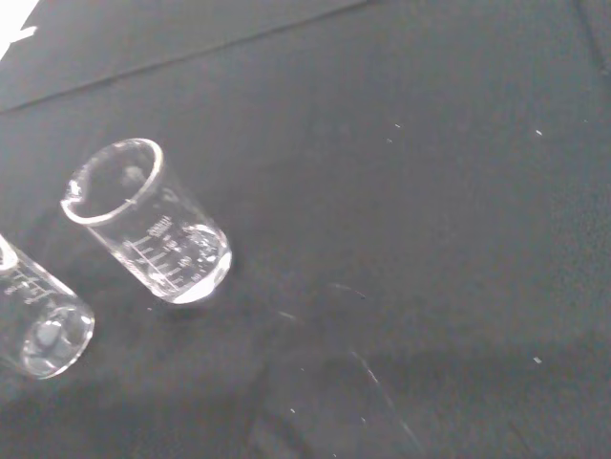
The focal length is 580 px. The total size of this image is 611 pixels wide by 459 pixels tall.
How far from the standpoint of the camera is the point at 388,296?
0.350 m

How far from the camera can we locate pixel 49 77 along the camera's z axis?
0.703 metres

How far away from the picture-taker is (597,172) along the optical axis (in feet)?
1.156

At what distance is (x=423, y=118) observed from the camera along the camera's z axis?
0.434m

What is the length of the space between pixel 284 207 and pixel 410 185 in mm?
93

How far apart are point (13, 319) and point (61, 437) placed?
0.267 ft

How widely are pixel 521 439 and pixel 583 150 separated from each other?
7.33 inches

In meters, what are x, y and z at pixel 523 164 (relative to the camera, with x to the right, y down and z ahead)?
(0.137, -0.042, 0.375)

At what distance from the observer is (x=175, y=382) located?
36.7 centimetres

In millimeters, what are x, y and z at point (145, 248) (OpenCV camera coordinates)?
(-100, 11, 360)

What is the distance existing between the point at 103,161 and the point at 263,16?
303 millimetres

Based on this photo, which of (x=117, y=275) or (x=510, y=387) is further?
(x=117, y=275)

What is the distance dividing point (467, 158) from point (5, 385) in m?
0.360

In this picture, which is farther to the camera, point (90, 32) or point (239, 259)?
point (90, 32)

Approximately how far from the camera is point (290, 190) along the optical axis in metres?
0.437

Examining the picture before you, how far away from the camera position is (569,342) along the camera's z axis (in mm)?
297

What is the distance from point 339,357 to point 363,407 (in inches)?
1.34

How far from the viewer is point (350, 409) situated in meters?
0.315

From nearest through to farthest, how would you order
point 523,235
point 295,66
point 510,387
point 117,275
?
1. point 510,387
2. point 523,235
3. point 117,275
4. point 295,66

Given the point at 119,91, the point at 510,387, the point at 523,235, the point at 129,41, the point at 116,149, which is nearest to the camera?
the point at 510,387

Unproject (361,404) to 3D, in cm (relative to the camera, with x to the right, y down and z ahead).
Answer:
(2.9, 9.4, 31.5)

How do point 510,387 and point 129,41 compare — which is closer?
point 510,387

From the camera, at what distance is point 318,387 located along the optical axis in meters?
0.330
